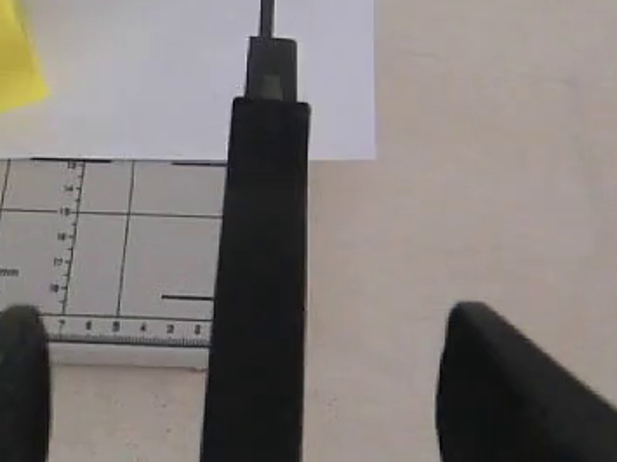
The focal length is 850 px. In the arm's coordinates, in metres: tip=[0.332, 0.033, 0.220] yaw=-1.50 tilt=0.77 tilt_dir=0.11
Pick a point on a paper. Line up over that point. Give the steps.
Paper: at (141, 28)
Where the gripper would land: (251, 398)
Error right in the picture ≈ -0.052 m
Error up in the picture ≈ 0.174 m
Picture right, in the arm's axes = (cos(yaw), sin(yaw)) = (cos(-1.50), sin(-1.50)) = (0.071, -0.997)
Picture up, in the arm's axes = (-sin(yaw), cos(yaw)) = (0.997, 0.071)
Move = error right · picture right + error up · picture up = -0.052 · (0.071, -0.997) + 0.174 · (0.997, 0.071) = (0.170, 0.064) m
New position = tip + move = (0.332, 0.033) + (0.170, 0.064) = (0.502, 0.097) m
Length of the move = √(0.170² + 0.064²) = 0.182 m
Lined up to begin with (within 0.02 m)? 0.182 ≥ 0.02, so no
